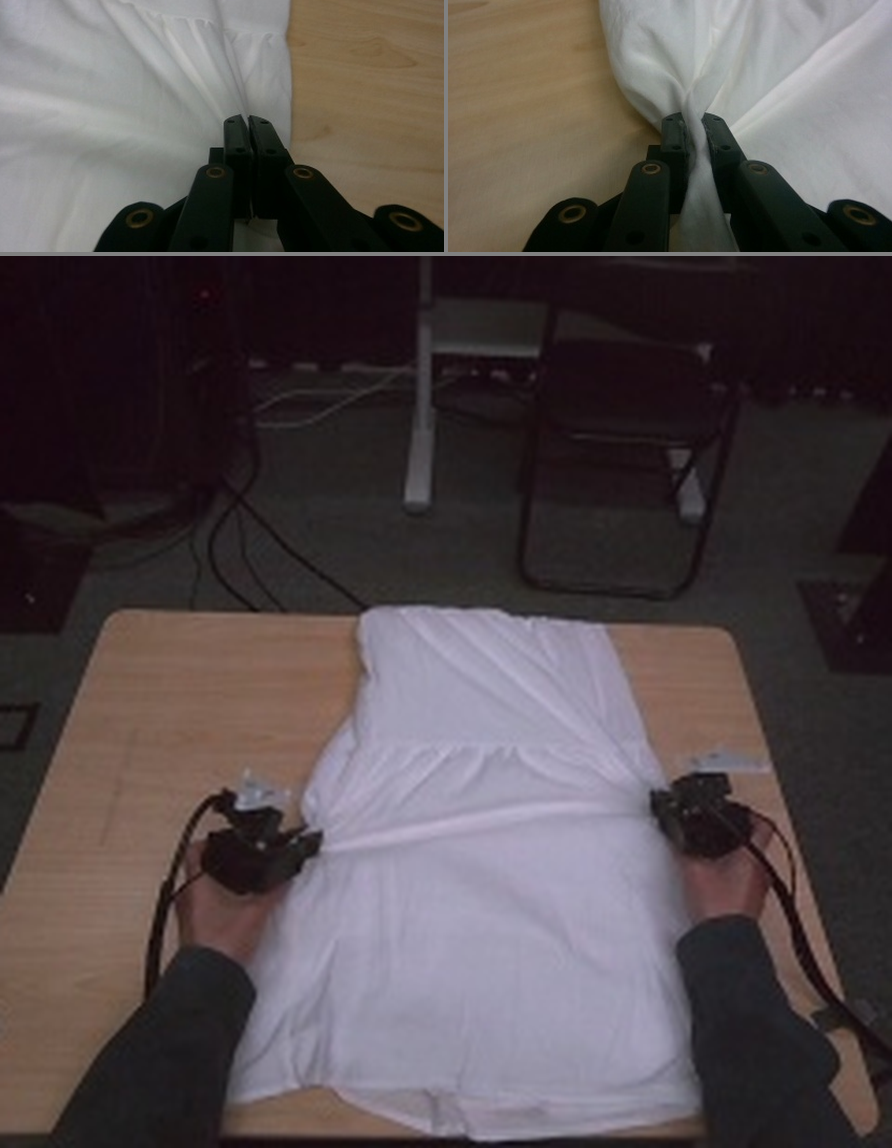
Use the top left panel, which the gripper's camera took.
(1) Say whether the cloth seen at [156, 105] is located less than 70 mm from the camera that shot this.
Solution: No.
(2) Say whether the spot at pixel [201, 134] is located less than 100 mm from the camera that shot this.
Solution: No.
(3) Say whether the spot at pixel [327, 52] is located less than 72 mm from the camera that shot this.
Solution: No.
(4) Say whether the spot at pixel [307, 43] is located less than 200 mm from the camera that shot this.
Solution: Yes.
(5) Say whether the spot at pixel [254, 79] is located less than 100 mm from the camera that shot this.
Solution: No.
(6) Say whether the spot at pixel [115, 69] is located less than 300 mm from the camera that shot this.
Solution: Yes.
